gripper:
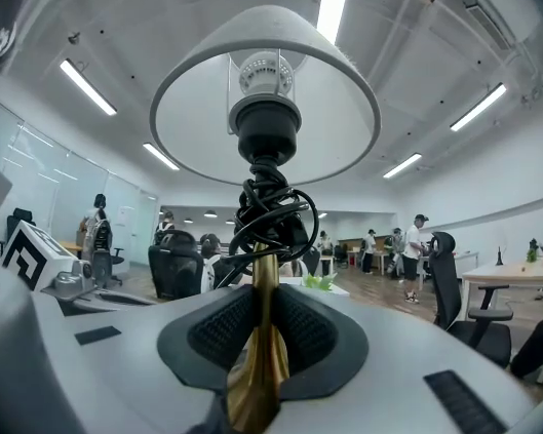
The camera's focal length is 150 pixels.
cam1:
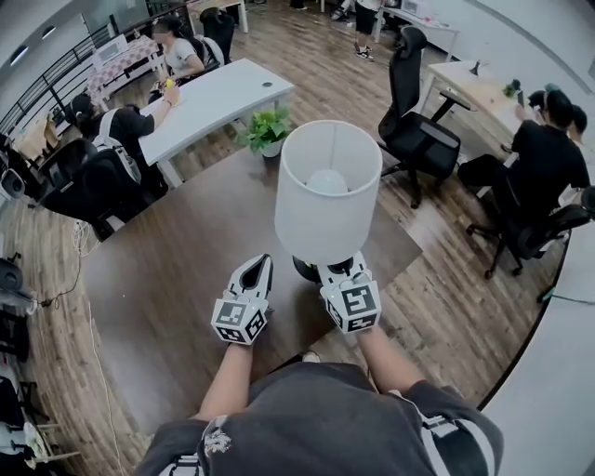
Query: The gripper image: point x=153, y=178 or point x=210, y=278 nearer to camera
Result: point x=210, y=278
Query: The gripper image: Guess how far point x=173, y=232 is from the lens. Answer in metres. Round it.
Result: 1.0
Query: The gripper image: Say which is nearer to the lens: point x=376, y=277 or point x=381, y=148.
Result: point x=381, y=148
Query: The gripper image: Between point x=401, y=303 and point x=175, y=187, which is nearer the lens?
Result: point x=401, y=303
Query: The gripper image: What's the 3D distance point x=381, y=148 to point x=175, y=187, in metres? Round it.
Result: 6.0
